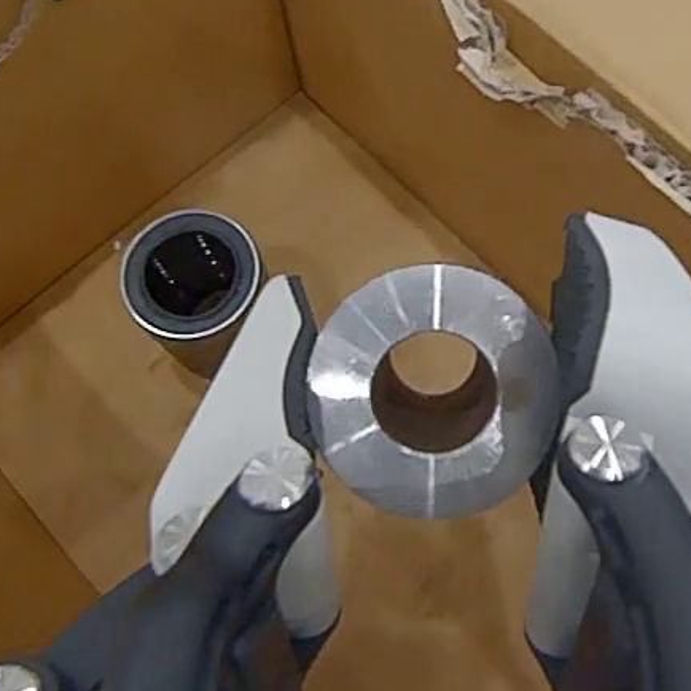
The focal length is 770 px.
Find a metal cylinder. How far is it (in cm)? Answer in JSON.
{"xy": [191, 271], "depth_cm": 29.7}
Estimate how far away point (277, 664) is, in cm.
8.5
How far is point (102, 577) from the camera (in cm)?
30.3
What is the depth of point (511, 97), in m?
0.229
